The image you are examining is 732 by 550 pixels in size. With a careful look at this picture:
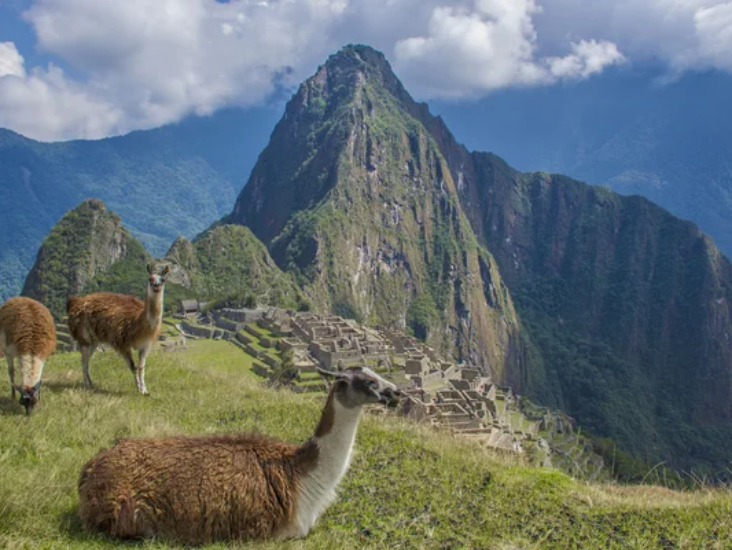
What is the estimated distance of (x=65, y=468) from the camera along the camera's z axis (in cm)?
424

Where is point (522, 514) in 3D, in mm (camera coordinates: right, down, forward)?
(1240, 1901, 4241)

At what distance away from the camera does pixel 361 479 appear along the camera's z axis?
4.63 metres

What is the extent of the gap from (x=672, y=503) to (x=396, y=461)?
2.51m

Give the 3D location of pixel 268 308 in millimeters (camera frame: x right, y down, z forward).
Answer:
(-11010, 3831, 60182)

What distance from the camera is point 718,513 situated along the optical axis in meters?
4.36

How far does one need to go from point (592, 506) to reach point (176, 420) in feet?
15.0

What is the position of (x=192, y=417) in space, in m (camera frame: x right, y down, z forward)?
(-2.13, 1.76, 6.57)

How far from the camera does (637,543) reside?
3.82m

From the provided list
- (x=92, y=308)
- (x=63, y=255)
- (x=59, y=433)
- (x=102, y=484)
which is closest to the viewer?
(x=102, y=484)

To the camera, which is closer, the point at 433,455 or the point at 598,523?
the point at 598,523

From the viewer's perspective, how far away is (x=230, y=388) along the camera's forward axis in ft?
27.5

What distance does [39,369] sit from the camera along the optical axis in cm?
630

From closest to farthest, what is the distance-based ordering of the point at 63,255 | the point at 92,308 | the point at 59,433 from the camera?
the point at 59,433
the point at 92,308
the point at 63,255

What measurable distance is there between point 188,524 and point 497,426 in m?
25.3

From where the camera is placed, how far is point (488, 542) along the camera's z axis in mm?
3700

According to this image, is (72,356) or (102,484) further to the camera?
(72,356)

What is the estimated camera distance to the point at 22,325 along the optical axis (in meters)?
6.69

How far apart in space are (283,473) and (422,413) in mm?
16429

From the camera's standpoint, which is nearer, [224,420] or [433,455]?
[433,455]

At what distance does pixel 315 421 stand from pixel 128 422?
2108 millimetres

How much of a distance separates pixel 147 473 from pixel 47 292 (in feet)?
257

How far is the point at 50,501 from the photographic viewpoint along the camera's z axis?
3.51 m
